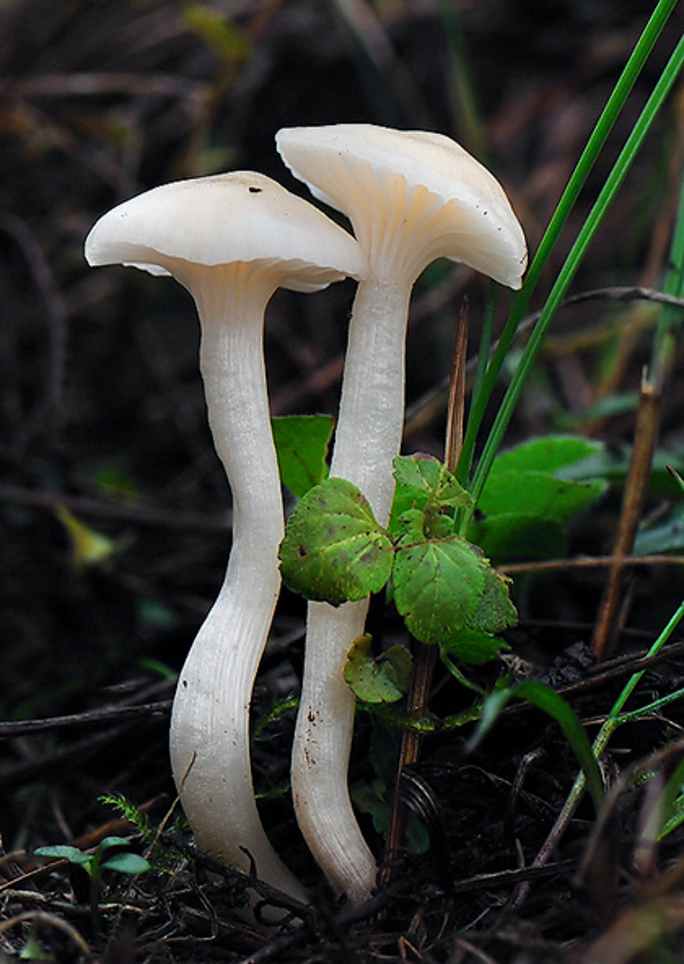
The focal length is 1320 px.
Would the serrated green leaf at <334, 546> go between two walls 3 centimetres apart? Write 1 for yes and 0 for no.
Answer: 1
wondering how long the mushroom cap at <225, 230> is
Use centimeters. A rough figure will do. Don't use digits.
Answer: three centimetres
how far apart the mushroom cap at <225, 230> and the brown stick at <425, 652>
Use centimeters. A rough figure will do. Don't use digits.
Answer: five centimetres
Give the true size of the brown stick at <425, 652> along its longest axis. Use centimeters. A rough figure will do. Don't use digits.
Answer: six centimetres
